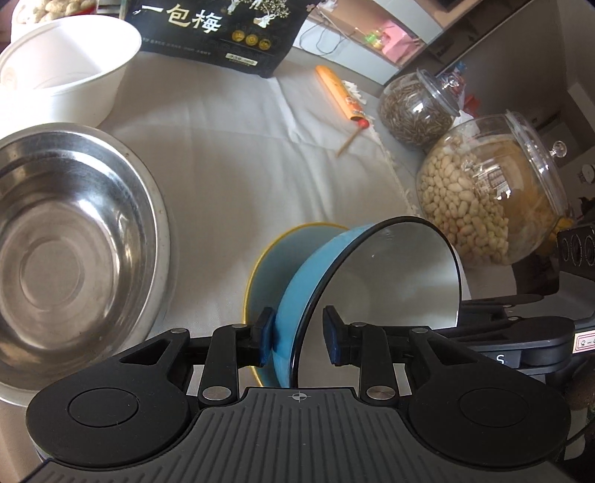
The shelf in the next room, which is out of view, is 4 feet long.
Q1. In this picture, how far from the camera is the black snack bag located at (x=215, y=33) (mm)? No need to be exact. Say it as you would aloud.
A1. two hundred seventy-six millimetres

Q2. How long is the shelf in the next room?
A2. 4 feet

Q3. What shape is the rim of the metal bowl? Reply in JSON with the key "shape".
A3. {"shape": "round"}

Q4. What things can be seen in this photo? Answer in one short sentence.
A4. There are bowls, a black printed bag, lidded glass jars and an orange object on a white cloth, with a black gripper in front.

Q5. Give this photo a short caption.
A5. Gripper holding a bowl over a cloth-covered table

